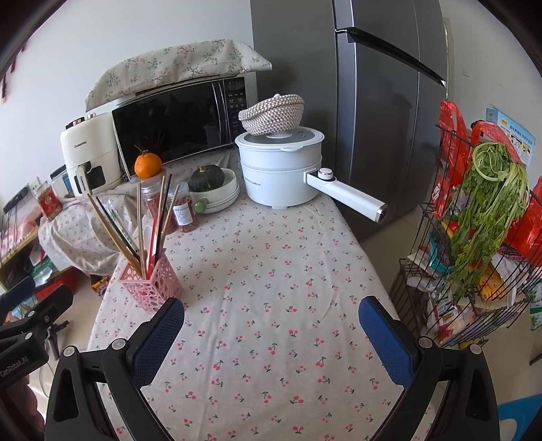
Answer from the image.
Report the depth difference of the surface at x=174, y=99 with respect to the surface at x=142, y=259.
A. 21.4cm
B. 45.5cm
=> A
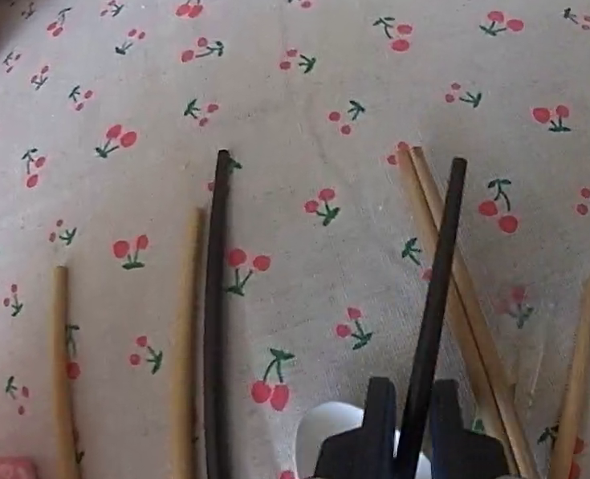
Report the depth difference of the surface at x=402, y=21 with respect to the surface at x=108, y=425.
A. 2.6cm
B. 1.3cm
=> A
